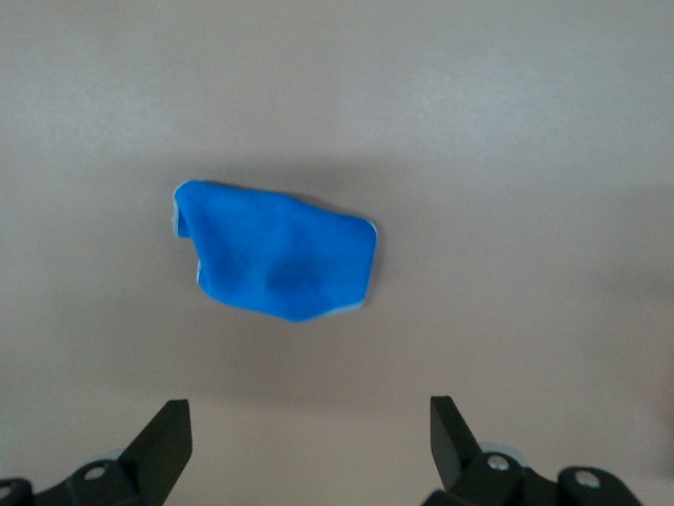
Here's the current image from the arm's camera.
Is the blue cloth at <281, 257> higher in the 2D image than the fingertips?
yes
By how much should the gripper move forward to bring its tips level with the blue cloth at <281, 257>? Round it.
about 28 centimeters
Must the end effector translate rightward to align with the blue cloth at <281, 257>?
no
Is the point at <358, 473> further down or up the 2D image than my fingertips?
down
